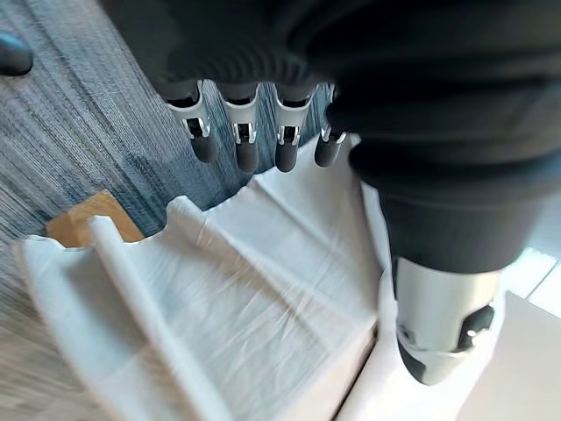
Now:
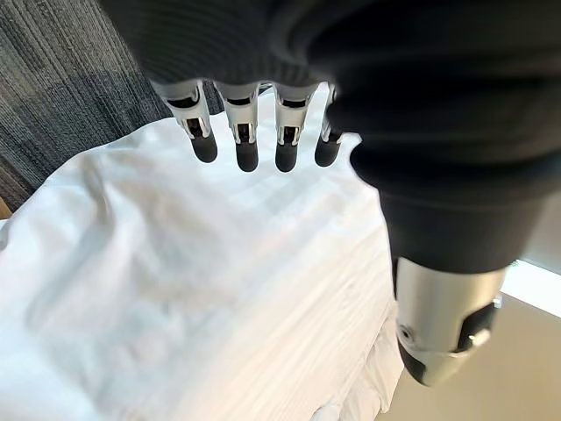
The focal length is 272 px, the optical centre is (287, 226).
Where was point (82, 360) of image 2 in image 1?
[207, 360]
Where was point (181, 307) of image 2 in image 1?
[284, 323]
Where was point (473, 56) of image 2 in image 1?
on the gripper
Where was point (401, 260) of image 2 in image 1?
on the gripper
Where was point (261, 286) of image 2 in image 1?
[357, 313]
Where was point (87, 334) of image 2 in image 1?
[209, 338]
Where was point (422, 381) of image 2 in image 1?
on the gripper
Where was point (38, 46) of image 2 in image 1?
hidden
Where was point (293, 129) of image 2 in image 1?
on the gripper
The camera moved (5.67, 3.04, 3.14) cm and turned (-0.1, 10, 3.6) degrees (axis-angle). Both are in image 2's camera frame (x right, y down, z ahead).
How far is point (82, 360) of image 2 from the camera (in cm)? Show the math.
Same point in image 1: (207, 360)
Lens distortion: small
Corrected for the turn = (207, 360) rotated by (0.1, -10, -3.6) degrees = (162, 375)
Disparity in x = 162 − 82 = 80 px
Pixels from centre = 162 − 287 = -125 px
Depth = (focal length × move right − pixels from centre × move ahead) ÷ disparity = (272 × 5.67 − (-125) × 3.14) ÷ 80 = (1542.24 − (-392.5)) ÷ 80 = 1934.74 ÷ 80 = 24.2 cm
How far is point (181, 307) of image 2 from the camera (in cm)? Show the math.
Same point in image 1: (284, 323)
Lens distortion: small
Corrected for the turn = (284, 323) rotated by (0.1, -10, -3.6) degrees = (242, 325)
Disparity in x = 242 − 181 = 61 px
Pixels from centre = 242 − 287 = -45 px
Depth = (focal length × move right − pixels from centre × move ahead) ÷ disparity = (272 × 5.67 − (-45) × 3.14) ÷ 61 = (1542.24 − (-141.3)) ÷ 61 = 1683.54 ÷ 61 = 27.6 cm
